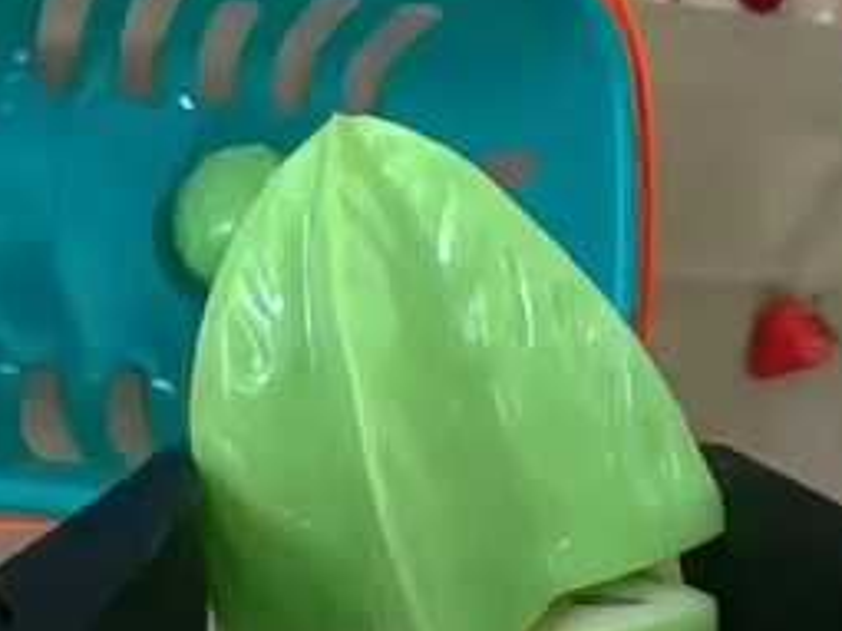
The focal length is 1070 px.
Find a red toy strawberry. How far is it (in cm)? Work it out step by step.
Pixel: (794, 335)
Edge pixels: (751, 336), (833, 336)
Span in the image = 833 - 751 = 82 px
Actual span ≈ 3.2 cm
Distance from the camera = focal length × actual span / span in the image = 1070 × 3.2 / 82 = 41.8 cm
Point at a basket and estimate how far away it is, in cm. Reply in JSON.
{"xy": [104, 11], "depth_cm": 32.7}
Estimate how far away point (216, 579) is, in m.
0.10
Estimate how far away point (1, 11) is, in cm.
30.7
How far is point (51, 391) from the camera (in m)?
0.34
